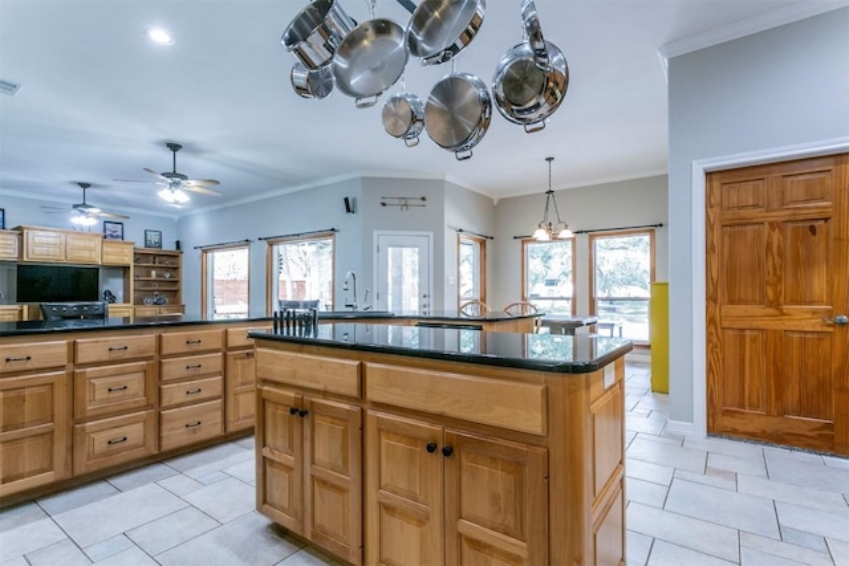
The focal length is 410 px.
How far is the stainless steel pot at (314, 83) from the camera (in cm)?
206.2
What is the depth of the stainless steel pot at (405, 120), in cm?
227.7
